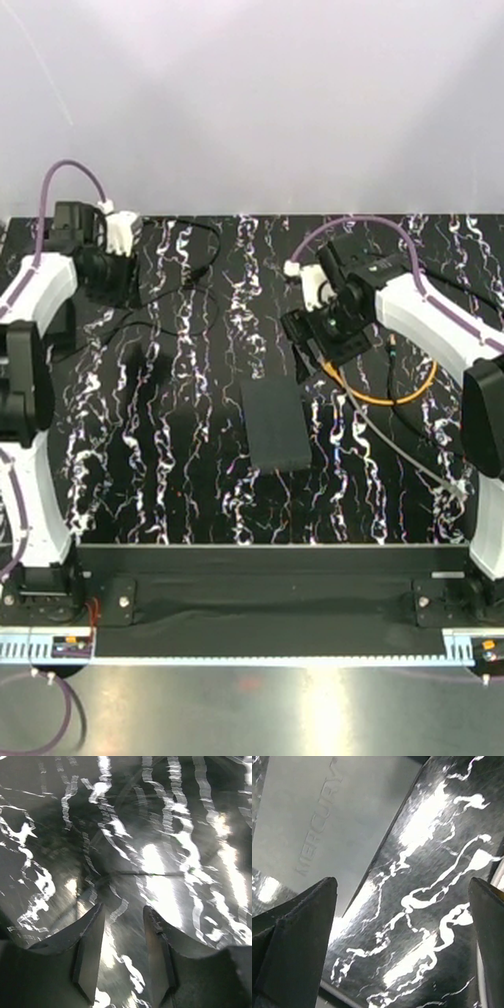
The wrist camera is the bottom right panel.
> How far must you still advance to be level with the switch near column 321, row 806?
7.5cm
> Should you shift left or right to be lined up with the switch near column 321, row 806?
left
